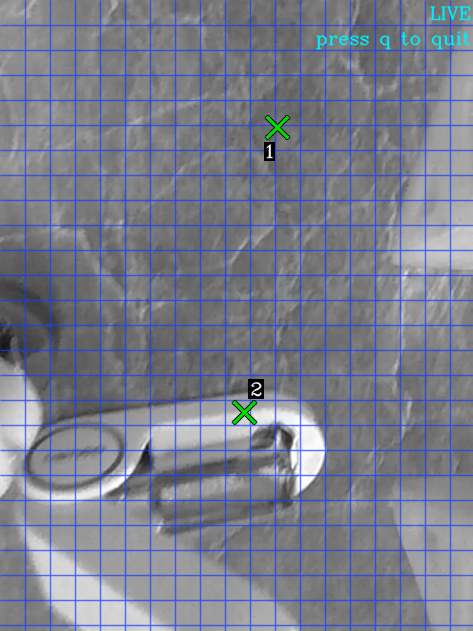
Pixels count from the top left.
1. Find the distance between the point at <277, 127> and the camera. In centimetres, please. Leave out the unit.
12.6
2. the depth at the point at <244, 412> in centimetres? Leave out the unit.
14.6
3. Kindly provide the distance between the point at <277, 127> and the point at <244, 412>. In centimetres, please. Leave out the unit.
5.8
